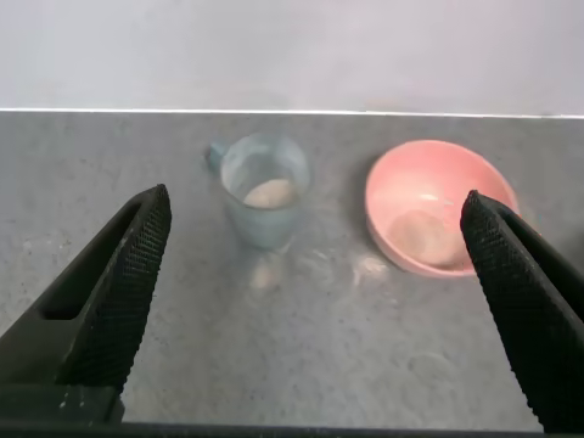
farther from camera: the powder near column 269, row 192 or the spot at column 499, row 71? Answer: spot at column 499, row 71
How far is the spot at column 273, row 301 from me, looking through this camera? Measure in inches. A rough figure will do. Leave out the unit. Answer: 16
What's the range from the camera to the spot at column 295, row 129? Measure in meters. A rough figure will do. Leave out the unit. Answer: 0.51
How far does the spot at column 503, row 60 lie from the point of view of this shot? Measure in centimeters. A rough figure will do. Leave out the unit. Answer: 45
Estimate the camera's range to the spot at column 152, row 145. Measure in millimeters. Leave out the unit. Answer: 484
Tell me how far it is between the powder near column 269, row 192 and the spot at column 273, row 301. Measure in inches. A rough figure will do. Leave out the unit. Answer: 4
